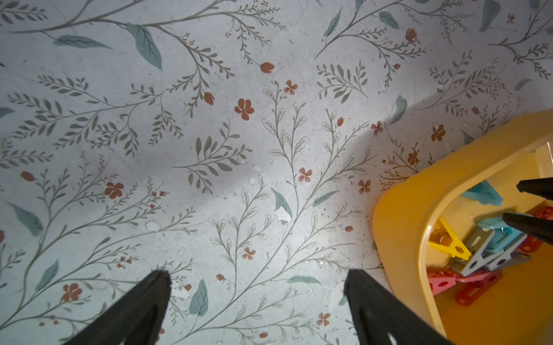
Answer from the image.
the point at x=410, y=254 z-depth = 12.9 cm
the point at x=416, y=303 or the point at x=245, y=322 nearer camera = the point at x=416, y=303
the point at x=202, y=299 z distance from camera = 17.8 cm
